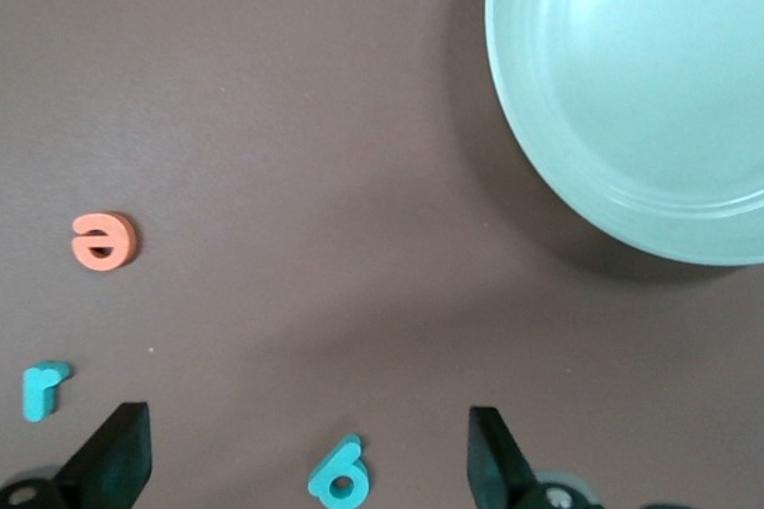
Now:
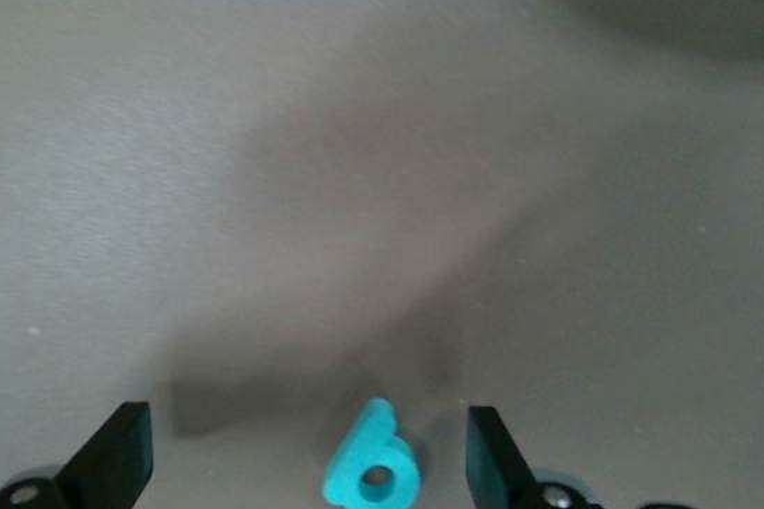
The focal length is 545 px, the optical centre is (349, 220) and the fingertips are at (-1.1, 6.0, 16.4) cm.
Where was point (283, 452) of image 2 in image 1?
[286, 456]
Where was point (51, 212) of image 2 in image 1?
[181, 277]
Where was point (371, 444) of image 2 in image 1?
[342, 462]
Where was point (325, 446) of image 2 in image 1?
[313, 458]
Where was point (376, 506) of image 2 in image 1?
[338, 501]
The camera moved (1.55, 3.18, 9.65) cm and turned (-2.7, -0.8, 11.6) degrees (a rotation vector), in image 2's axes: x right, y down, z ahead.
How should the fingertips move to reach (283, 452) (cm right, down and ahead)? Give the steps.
In image 1: (286, 456)
Lens distortion: small
Corrected for the turn = (286, 456) rotated by (2.7, 0.8, -11.6) degrees = (340, 433)
Parallax in x = 340 - 283 = 57 px
Pixels from centre = 340 - 349 = -9 px
Depth = (focal length * move right - pixels from centre * move ahead) / parallax = (545 * 1.55 - (-9) * 9.65) / 57 = (844.75 - (-86.85)) / 57 = 931.6 / 57 = 16.3 cm
Right of the camera = (x - centre x) * depth / focal length = (283 - 349) * 16.3 / 545 = -2.0 cm
Down from the camera = (y - centre y) * depth / focal length = (452 - 220) * 16.3 / 545 = 6.9 cm
From the fingertips = (right, down, depth) - fingertips = (-2.0, 6.9, 16.3) - (-1.1, 6.0, 16.4) = (-0.9, 0.9, -0.1) cm
Is that point where the fingertips would close? maybe
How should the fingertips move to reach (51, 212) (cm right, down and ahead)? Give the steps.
In image 1: (181, 277)
Lens distortion: small
Corrected for the turn = (181, 277) rotated by (2.7, 0.8, -11.6) degrees = (202, 283)
Parallax in x = 202 - 51 = 151 px
Pixels from centre = 202 - 349 = -147 px
Depth = (focal length * move right - pixels from centre * move ahead) / parallax = (545 * 1.55 - (-147) * 9.65) / 151 = (844.75 - (-1418.55)) / 151 = 2263.3 / 151 = 15.0 cm
Right of the camera = (x - centre x) * depth / focal length = (51 - 349) * 15.0 / 545 = -8.2 cm
Down from the camera = (y - centre y) * depth / focal length = (212 - 220) * 15.0 / 545 = -0.2 cm
From the fingertips = (right, down, depth) - fingertips = (-8.2, -0.2, 15.0) - (-1.1, 6.0, 16.4) = (-7.1, -6.2, -1.4) cm
Is that point where the fingertips would close? no
